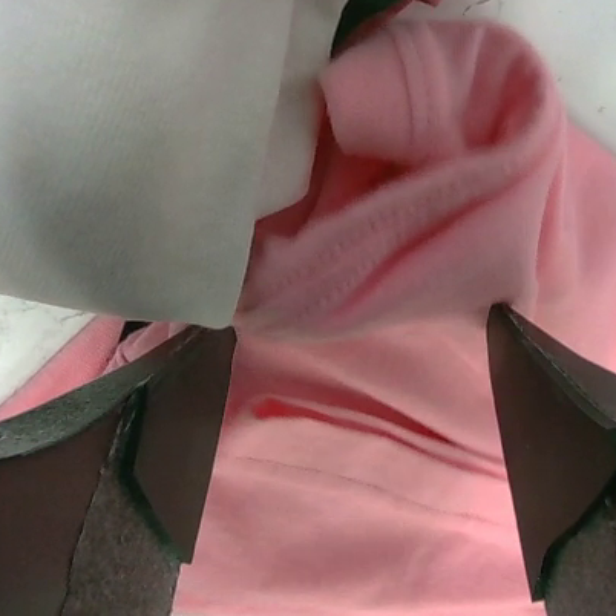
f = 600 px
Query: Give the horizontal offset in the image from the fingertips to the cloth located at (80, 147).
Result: 3.4 cm left
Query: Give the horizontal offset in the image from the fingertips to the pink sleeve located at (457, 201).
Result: 2.1 cm right
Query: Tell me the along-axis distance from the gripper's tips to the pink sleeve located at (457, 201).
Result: 0.7 cm
